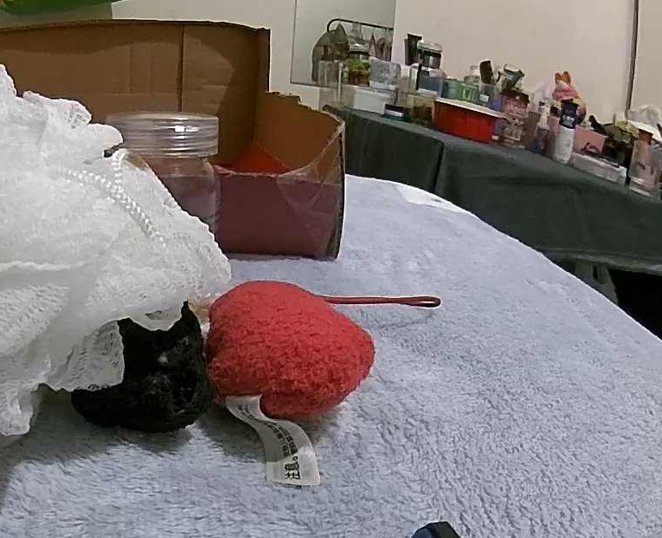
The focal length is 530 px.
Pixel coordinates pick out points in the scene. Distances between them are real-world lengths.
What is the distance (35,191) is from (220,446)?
0.079m

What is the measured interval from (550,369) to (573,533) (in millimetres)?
98

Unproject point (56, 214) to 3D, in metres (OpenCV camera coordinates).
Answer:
(-0.047, -0.011, 0.085)

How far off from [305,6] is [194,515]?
58.17 inches

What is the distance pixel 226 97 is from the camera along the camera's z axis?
1.561ft

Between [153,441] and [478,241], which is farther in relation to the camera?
[478,241]

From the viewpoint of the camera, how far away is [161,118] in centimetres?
16.9

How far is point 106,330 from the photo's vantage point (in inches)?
3.98

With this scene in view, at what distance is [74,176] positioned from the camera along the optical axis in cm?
9.4

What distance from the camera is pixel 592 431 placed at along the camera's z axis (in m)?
0.169

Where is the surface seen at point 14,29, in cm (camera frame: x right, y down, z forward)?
(-26.4, -23.6, 39.3)

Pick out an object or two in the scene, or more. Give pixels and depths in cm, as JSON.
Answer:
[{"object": "red plush heart", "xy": [289, 350], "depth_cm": 12.9}, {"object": "black fuzzy ball", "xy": [146, 376], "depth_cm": 12.0}]

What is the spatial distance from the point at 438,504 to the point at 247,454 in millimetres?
51

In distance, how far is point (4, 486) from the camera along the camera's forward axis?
0.098 m

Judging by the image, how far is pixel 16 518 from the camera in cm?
9.1

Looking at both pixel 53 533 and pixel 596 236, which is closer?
pixel 53 533

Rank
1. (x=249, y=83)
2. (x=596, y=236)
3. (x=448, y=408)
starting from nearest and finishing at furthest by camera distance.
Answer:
(x=448, y=408)
(x=249, y=83)
(x=596, y=236)

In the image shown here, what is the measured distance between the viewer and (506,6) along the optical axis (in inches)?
59.91
